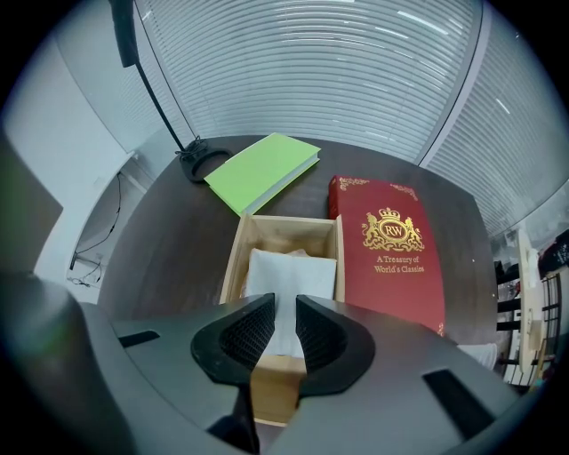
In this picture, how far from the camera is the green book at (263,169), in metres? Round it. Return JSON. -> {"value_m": 0.26}
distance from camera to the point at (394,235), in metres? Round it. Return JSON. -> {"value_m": 0.15}
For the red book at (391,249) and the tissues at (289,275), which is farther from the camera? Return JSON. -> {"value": "red book"}
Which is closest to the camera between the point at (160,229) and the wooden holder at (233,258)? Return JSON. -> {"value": "wooden holder at (233,258)"}
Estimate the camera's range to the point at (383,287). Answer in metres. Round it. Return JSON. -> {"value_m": 0.13}
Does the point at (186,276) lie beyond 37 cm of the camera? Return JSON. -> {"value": false}
